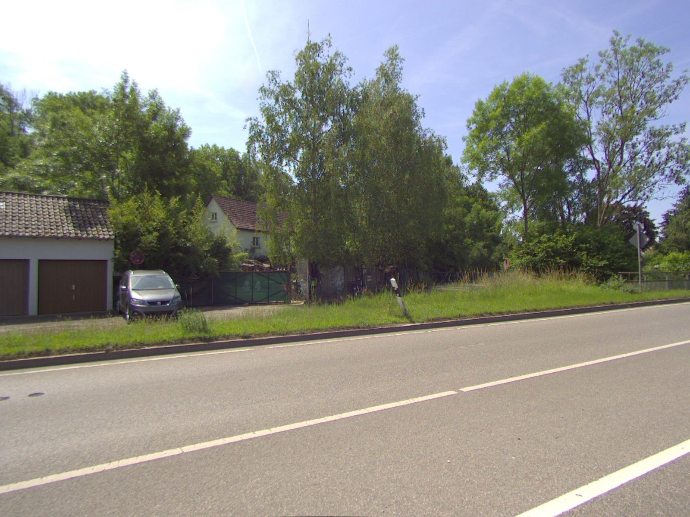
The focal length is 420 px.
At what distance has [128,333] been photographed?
7149mm

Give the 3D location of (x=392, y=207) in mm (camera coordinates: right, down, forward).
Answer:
(2364, -2473, 21689)

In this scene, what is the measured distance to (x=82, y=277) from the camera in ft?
56.3

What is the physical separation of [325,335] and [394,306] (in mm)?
2877

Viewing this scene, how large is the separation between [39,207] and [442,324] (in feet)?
56.7

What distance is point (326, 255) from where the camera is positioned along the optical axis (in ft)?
68.5

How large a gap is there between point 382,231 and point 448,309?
11.4 m

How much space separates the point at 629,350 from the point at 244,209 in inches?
1713

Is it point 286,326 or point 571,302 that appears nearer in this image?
point 286,326

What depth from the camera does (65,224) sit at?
16972 millimetres

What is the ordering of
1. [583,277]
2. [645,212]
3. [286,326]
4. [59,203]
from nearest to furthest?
[286,326]
[59,203]
[583,277]
[645,212]

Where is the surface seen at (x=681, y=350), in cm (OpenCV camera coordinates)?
(582, 154, 764)

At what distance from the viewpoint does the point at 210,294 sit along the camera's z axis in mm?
20069

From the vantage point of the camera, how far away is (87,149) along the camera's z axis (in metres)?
22.0

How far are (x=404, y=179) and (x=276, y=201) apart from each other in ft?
29.3

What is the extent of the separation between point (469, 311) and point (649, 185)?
1205 inches

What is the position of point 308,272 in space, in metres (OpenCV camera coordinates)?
(-1.86, 0.70, 21.73)

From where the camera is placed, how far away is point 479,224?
5451 centimetres

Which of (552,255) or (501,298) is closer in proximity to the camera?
(501,298)

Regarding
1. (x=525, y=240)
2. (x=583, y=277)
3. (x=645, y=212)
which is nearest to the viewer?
(x=583, y=277)

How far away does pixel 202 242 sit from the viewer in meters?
19.8

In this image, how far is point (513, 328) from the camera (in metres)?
10.0

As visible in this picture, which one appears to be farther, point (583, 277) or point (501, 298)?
point (583, 277)
